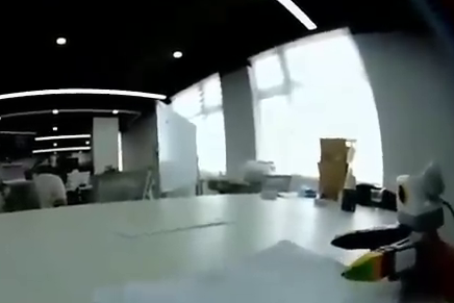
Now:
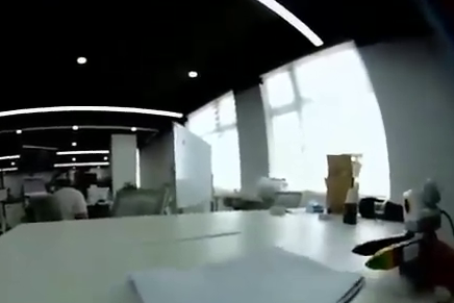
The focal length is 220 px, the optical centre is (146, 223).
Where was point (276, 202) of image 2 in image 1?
[264, 186]
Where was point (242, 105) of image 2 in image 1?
[228, 87]
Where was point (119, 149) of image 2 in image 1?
[100, 132]
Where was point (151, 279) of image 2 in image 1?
out of view
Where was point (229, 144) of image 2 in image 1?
[214, 126]
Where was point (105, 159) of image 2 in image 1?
[87, 144]
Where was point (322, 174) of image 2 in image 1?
[314, 158]
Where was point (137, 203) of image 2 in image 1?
[119, 188]
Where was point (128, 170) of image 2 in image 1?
[110, 153]
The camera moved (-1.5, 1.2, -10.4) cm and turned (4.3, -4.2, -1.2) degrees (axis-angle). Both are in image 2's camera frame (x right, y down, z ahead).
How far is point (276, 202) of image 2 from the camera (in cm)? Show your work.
In image 1: (264, 186)
Lens distortion: too large to triangulate
Depth by eye ≈ 211.5 cm
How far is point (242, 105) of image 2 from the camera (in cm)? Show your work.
In image 1: (228, 87)
Lens distortion: too large to triangulate
Depth by eye ≈ 292.2 cm
